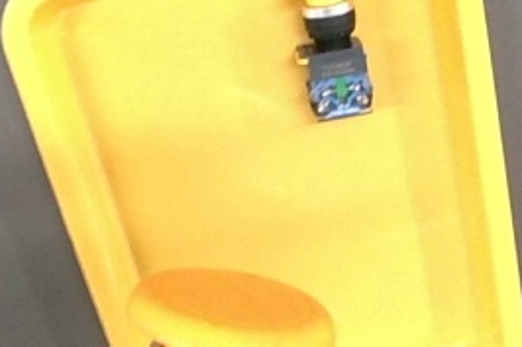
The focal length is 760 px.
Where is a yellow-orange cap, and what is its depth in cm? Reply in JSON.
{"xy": [236, 326], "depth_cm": 13.1}
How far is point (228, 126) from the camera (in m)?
0.471
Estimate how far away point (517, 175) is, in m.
0.480
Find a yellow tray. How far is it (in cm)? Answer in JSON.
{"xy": [187, 155], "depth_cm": 47.8}
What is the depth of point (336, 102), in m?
0.435
